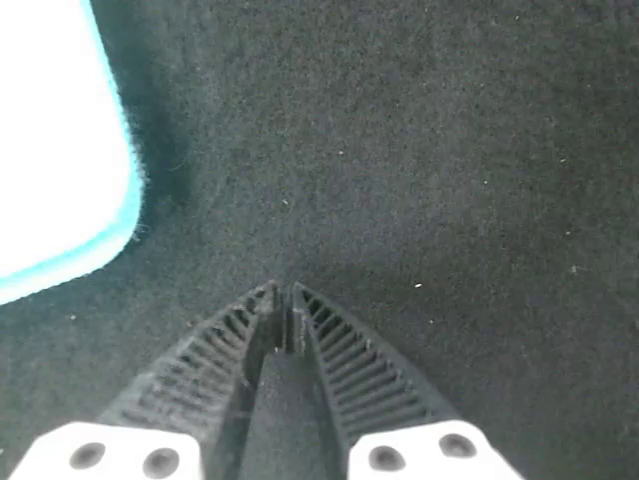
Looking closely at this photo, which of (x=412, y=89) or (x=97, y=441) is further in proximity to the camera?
(x=412, y=89)

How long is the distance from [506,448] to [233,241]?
110mm

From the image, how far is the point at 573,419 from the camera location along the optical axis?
146mm

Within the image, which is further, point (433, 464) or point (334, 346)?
point (334, 346)

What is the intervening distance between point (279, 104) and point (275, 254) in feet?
0.160

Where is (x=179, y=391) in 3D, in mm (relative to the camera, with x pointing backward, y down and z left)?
(-89, 30, 29)

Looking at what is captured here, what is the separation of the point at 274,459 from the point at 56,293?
0.286ft

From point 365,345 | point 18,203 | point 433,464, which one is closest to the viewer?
point 433,464

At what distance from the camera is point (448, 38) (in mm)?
147

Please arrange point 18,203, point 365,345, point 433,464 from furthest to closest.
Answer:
1. point 18,203
2. point 365,345
3. point 433,464

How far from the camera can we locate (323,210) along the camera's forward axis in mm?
146

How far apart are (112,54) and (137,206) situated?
0.165 feet

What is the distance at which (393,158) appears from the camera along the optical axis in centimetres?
14.6

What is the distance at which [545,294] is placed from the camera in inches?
5.75

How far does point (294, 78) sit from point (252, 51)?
0.016 meters

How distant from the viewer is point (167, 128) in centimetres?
14.6

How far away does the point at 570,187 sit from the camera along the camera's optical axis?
14.6 centimetres

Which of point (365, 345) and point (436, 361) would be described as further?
point (436, 361)

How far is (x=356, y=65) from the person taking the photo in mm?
147

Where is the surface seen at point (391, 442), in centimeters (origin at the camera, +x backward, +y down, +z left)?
(-7.7, 3.5, -1.1)

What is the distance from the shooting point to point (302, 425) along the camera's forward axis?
0.474ft

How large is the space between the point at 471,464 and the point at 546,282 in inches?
3.52

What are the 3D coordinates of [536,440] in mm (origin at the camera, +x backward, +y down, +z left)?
(-145, 64, -67)
